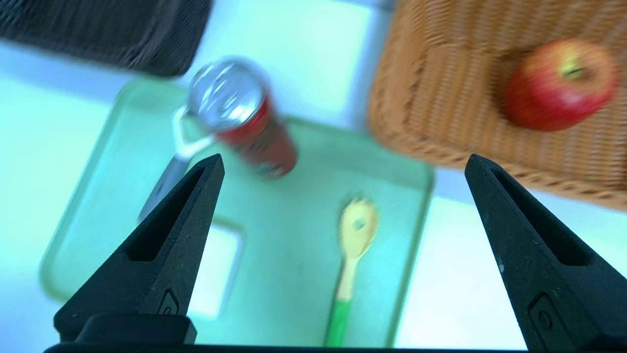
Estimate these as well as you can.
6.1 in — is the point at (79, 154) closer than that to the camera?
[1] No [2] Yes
1
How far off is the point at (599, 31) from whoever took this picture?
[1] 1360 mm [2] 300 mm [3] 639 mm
2
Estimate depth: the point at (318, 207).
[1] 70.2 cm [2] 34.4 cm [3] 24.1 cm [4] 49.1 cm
2
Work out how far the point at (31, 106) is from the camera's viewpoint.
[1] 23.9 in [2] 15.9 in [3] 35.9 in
2
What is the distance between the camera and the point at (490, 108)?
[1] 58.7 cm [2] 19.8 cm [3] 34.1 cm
3
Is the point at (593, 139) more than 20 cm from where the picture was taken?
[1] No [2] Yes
2
